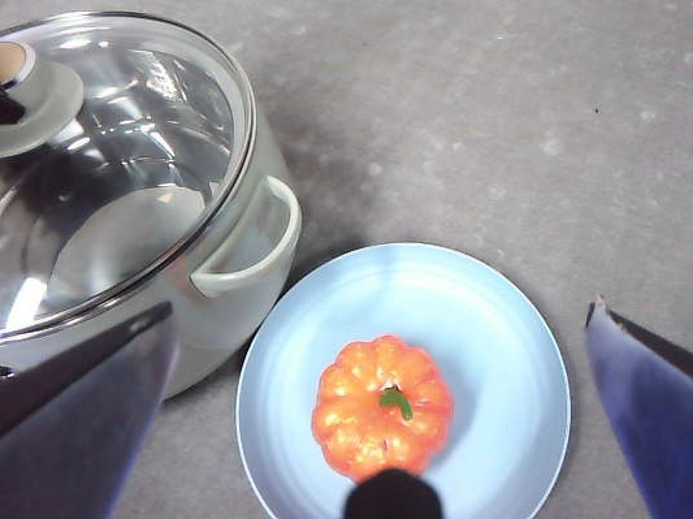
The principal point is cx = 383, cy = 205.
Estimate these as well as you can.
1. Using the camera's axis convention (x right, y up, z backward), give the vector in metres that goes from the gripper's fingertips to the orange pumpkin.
(0.000, -0.084, -0.178)
